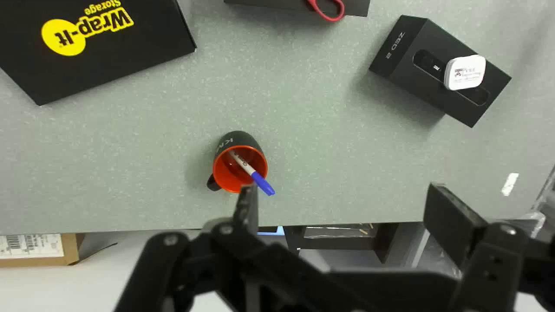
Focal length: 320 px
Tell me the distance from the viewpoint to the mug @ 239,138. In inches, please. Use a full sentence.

In this image, the depth of the mug @ 239,138 is roughly 20.7 inches.

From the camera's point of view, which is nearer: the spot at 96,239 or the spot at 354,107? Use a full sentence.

Between the spot at 96,239 and the spot at 354,107, the one that comes first in depth is the spot at 354,107.

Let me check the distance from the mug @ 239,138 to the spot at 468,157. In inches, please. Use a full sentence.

In the real scene, the mug @ 239,138 and the spot at 468,157 are separated by 19.8 inches, point to point.

